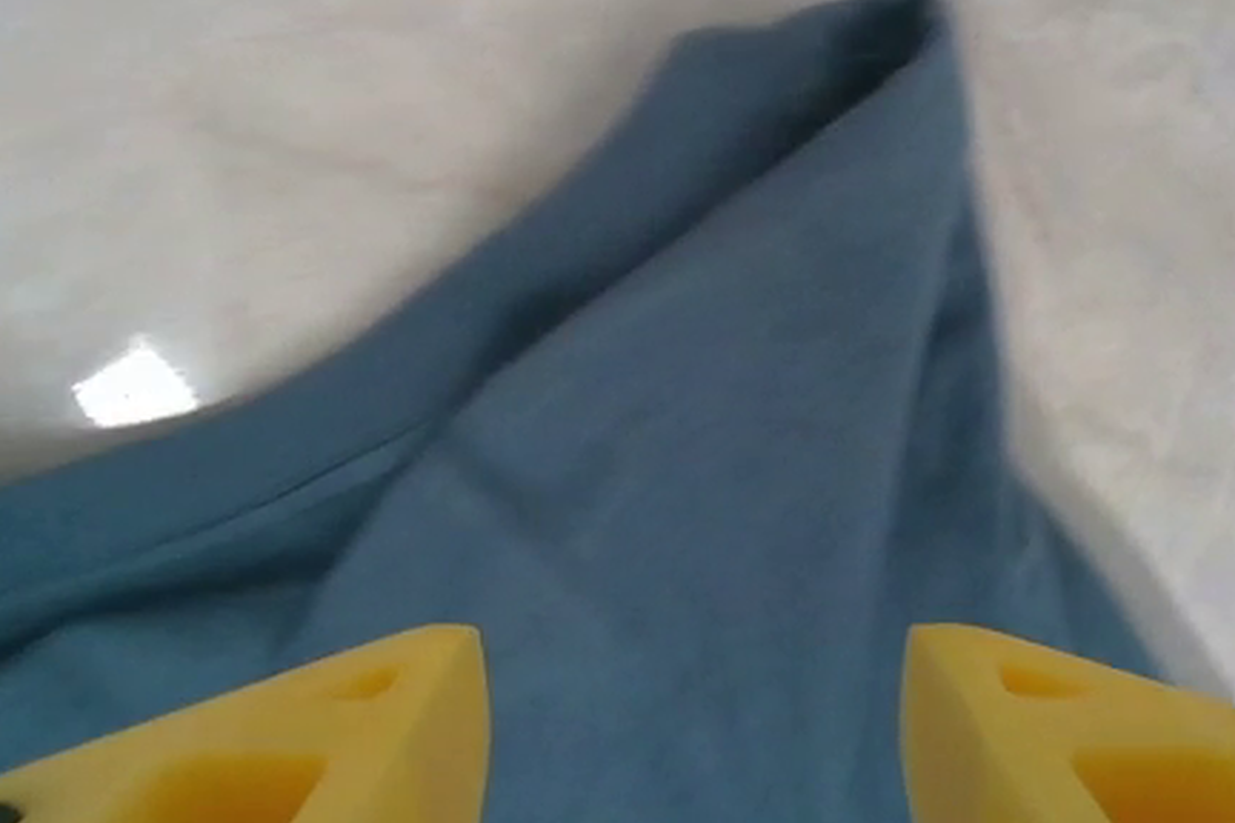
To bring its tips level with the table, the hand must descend 0.109 metres.
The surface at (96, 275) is 0.000 metres above the table.
